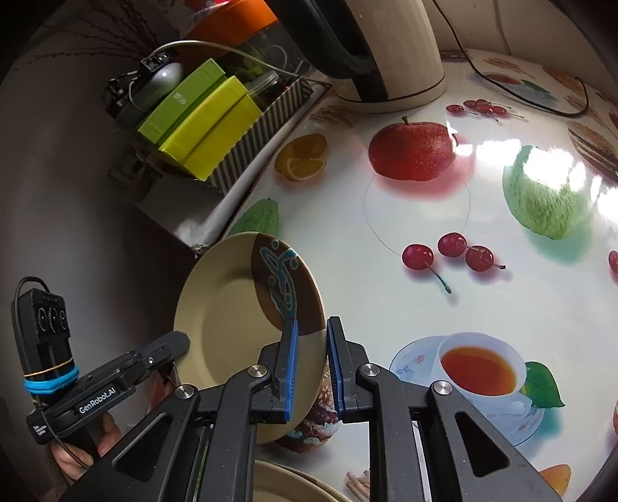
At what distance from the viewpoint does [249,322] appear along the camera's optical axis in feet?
0.492

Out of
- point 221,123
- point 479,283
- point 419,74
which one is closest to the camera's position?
point 479,283

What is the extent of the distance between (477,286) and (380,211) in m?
0.088

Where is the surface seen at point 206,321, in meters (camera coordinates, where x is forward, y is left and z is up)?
(0.173, 0.082, -0.047)

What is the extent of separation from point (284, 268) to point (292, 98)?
0.287 m

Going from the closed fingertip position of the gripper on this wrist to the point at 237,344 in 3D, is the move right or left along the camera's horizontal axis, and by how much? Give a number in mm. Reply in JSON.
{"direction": "left", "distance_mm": 50}

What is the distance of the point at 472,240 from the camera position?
126mm

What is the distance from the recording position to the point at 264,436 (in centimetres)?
10.9

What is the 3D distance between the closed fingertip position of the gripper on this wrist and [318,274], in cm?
5.2

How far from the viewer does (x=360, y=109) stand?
0.724ft

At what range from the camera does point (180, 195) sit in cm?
38.7

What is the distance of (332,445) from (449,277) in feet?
0.422

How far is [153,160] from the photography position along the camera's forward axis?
465 millimetres

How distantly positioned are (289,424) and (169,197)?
484 mm

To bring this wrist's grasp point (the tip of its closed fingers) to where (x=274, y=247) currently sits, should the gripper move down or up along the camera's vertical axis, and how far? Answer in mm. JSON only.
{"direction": "up", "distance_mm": 46}

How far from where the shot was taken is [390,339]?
0.131 metres

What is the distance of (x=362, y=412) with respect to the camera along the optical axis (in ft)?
0.208

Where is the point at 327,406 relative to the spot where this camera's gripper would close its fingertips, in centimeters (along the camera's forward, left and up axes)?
(0.2, -1.1, -5.5)

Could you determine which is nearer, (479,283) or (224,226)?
(479,283)

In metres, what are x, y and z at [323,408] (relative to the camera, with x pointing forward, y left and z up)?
(0.132, -0.009, -0.094)

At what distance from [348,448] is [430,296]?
0.108 m

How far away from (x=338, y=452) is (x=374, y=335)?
8.2 centimetres

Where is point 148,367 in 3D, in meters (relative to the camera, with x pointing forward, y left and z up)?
(0.134, 0.119, -0.078)

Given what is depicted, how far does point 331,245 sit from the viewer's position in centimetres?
17.7

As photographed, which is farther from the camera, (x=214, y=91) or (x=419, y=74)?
(x=214, y=91)

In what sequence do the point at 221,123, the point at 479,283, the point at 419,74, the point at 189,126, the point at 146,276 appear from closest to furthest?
the point at 479,283
the point at 419,74
the point at 189,126
the point at 221,123
the point at 146,276

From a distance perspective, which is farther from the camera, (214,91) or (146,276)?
(146,276)
